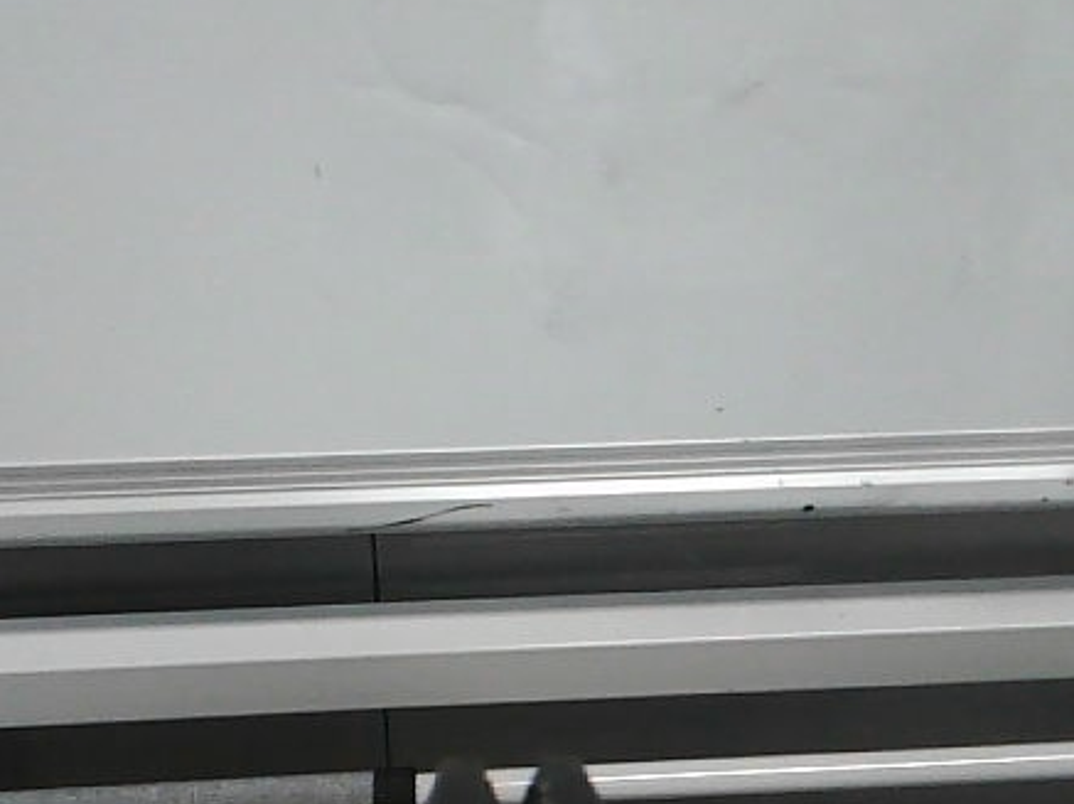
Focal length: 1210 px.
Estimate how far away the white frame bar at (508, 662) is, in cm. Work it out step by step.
Physical size ≈ 2.6 cm
Endpoints: (506, 600), (510, 703)
Size in the image = √((510 - 506)² + (703 - 600)²) = 103 px
Distance = focal length · physical size / size in the image = 1210 · 2.6 / 103 = 30.5 cm
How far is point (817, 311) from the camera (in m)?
0.258
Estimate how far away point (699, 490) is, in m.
0.277
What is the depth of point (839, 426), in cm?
27.5
